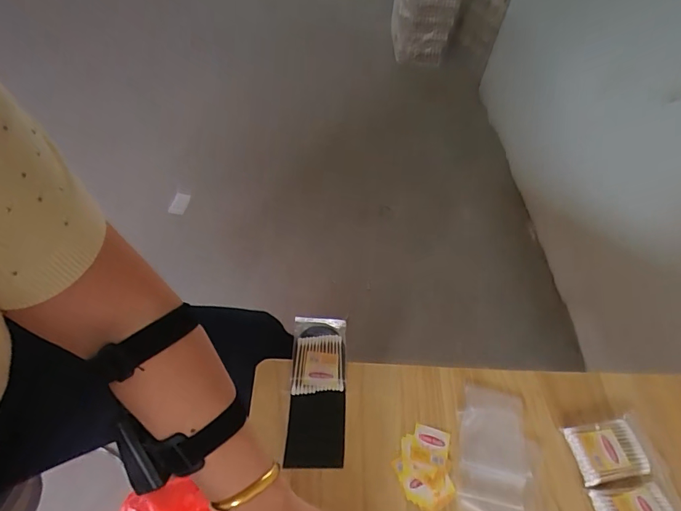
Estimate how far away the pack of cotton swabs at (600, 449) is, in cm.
47.0
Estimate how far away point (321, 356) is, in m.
0.524
